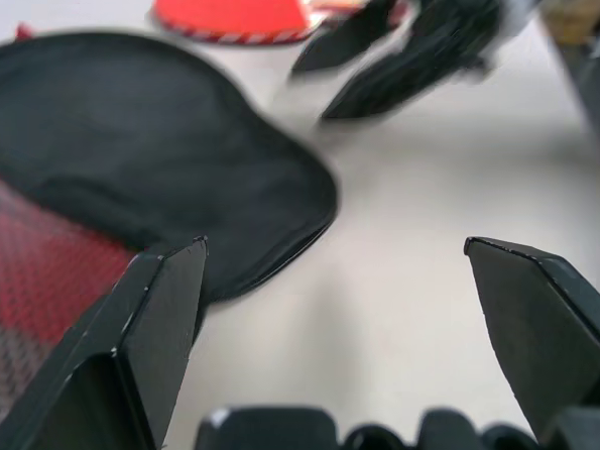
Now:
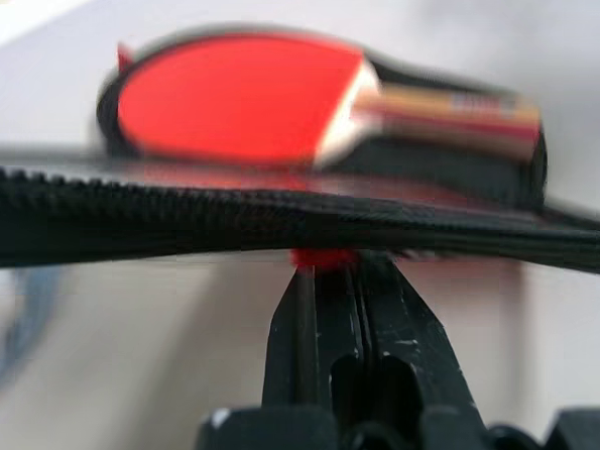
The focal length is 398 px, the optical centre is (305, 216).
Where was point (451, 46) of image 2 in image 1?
hidden
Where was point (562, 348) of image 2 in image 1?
[381, 305]
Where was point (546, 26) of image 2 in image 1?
hidden
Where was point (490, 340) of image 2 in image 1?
[323, 300]
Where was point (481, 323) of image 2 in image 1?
[318, 287]
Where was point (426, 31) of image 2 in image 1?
hidden
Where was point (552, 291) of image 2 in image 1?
[382, 261]
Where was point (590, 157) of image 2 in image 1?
[434, 157]
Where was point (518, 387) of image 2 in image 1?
[340, 337]
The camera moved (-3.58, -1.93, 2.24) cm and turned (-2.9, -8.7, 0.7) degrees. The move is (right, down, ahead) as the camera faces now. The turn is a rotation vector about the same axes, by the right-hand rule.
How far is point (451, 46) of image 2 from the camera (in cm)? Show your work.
Same point in image 1: hidden, so can't triangulate
Depth ≈ 29.4 cm
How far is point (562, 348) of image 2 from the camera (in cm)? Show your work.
Same point in image 1: (381, 305)
Lens distortion: small
With the camera's turn undone = (381, 305) rotated by (2.9, 8.7, -0.7) degrees = (446, 286)
Disparity in x = 446 - 562 = -116 px
Pixels from centre = 446 - 305 = 141 px
Depth = (focal length × move right - pixels from centre × move ahead) / disparity = (398 × (-3.58) - 141 × 2.24) / (-116) = (-1424.84 - 315.84) / (-116) = -1740.68 / (-116) = 15.0 cm
